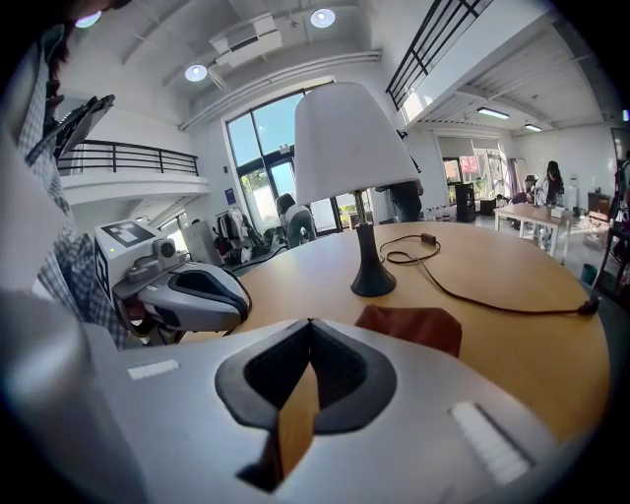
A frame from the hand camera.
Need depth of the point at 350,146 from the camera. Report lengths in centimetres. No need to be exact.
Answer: 15
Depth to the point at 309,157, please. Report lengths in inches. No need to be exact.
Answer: 7
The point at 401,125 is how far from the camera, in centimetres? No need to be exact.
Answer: 254
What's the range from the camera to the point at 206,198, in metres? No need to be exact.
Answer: 3.76
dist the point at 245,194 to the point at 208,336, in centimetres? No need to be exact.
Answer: 443
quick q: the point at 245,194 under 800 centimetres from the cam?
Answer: yes
